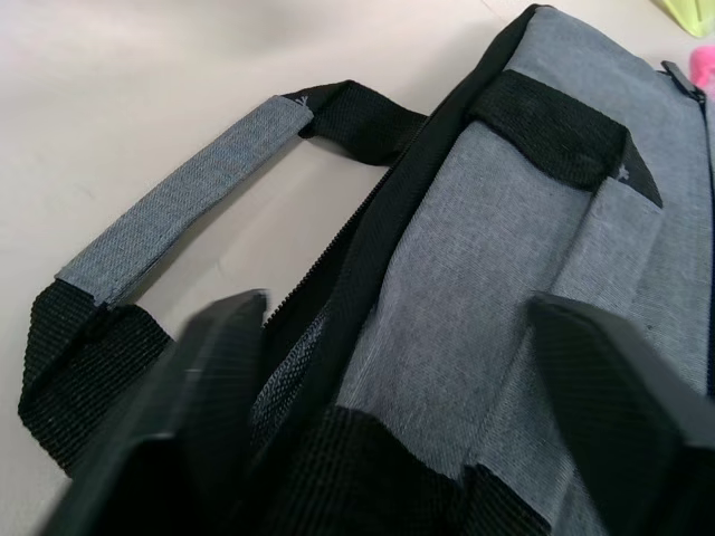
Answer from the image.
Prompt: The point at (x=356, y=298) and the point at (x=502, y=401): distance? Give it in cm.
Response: ~3.9 centimetres.

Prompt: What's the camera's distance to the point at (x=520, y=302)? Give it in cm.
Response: ~11.0 centimetres.

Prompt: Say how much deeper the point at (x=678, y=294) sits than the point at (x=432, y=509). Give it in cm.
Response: ~4.1 centimetres.

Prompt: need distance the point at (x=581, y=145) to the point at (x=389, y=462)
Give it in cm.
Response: ~11.9 centimetres.

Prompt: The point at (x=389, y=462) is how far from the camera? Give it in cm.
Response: ~8.5 centimetres.

